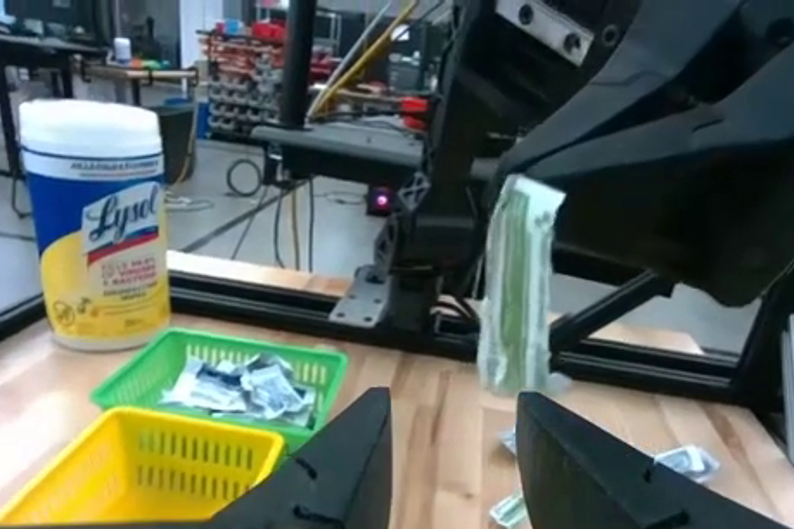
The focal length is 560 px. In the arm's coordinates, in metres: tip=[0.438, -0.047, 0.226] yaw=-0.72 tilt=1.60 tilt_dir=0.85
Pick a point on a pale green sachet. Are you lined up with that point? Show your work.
Pale green sachet: at (518, 284)
Where the gripper would land if lowered straight down: (461, 413)
Offset right in the image ≈ 0.006 m
Offset up in the image ≈ 0.002 m
Image right, in the arm's axes = (cos(yaw), sin(yaw)) = (cos(-0.72), sin(-0.72)) = (0.752, -0.659)
Image up, in the arm's axes = (-sin(yaw), cos(yaw)) = (0.659, 0.752)
Move = offset right × image right + offset up × image up = 0.006 × (0.752, -0.659) + 0.002 × (0.659, 0.752) = (0.006, -0.002) m
Target = tip + move = (0.438, -0.047) + (0.006, -0.002) = (0.444, -0.049) m
Distance to move = √(0.006² + (-0.002)²) = 0.006 m
Lined up (within 0.02 m)? 0.006 < 0.02, so yes
